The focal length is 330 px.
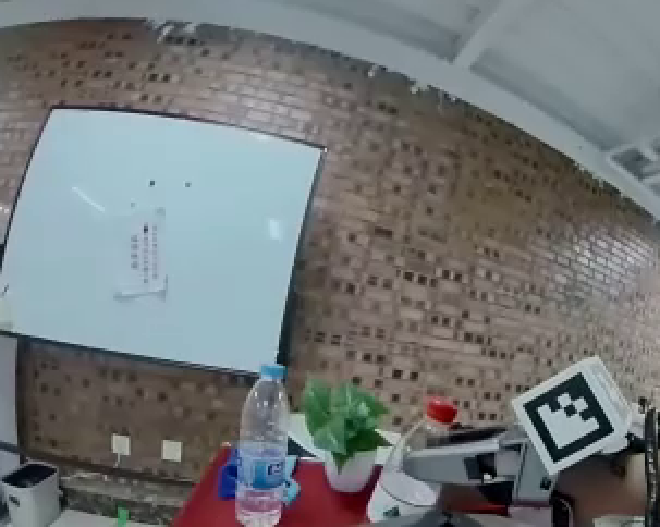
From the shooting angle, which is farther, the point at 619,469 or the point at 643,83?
the point at 643,83

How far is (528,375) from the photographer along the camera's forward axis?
159.2 cm

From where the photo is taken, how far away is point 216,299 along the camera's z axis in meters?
1.238

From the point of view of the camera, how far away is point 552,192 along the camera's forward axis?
1.845 m

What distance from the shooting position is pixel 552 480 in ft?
0.523

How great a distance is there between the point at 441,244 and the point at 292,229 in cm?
79.5

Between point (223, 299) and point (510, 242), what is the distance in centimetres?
151.4

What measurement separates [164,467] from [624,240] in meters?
3.222

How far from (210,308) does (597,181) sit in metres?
2.543

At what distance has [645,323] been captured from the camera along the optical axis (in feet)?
5.790

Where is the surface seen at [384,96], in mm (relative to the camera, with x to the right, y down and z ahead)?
(251, -927, 1821)

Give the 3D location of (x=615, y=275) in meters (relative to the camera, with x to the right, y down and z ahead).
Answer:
(1.988, -0.036, 1.798)

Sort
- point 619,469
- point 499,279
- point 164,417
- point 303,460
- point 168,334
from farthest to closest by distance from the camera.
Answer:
1. point 499,279
2. point 164,417
3. point 168,334
4. point 303,460
5. point 619,469

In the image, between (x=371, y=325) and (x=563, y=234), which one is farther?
(x=563, y=234)

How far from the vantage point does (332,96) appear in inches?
70.26

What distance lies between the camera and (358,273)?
5.286ft

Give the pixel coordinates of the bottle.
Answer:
(399, 475)

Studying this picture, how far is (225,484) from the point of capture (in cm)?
46.0
